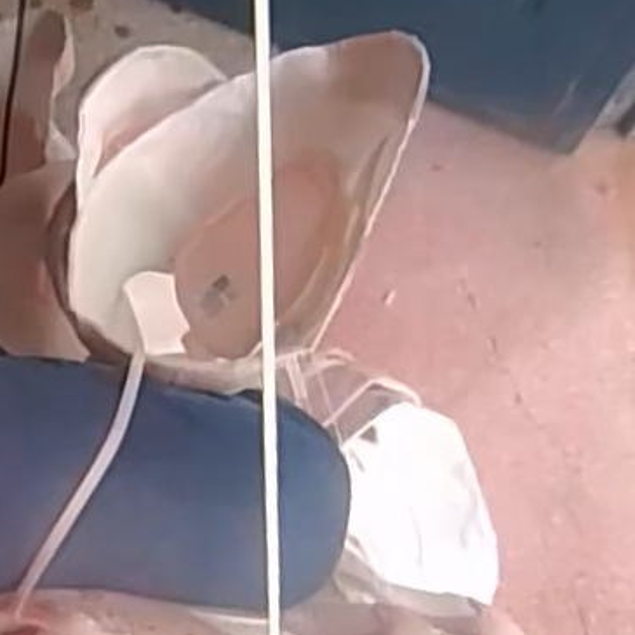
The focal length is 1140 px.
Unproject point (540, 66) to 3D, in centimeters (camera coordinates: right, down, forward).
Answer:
(19.0, -21.6, 100.9)

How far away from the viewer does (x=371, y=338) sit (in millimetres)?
991

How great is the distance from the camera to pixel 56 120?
77.3 centimetres

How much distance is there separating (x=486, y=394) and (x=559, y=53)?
0.966ft

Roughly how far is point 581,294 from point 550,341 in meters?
0.057

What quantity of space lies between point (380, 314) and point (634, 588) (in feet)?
1.013

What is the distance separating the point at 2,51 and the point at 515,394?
523 mm

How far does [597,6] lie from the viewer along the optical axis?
927mm

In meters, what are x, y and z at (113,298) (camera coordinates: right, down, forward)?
(-0.113, -0.011, 0.626)

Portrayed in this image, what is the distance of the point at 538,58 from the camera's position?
3.284 ft

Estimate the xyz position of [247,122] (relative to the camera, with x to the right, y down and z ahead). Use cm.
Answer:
(-3.8, -10.5, 61.2)

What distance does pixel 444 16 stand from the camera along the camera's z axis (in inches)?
39.29

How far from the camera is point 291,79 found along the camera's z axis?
61.9 cm

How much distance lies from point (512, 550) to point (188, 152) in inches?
19.71

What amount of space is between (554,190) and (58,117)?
1.636 ft

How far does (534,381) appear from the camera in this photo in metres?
1.019

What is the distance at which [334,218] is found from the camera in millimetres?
571

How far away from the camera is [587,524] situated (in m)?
0.980
